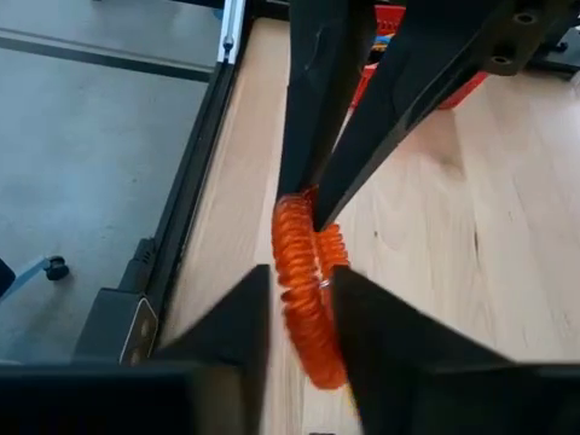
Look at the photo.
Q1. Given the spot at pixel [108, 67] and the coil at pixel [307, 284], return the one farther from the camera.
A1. the spot at pixel [108, 67]

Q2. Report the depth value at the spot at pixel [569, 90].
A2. 49.5 centimetres

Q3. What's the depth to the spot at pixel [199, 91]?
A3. 161.4 centimetres

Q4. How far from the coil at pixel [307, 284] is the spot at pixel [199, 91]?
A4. 165.5 centimetres

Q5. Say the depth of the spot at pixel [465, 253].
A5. 33.4 centimetres

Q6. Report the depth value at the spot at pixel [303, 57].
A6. 10.3 centimetres

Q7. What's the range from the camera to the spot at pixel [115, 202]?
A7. 126.1 centimetres

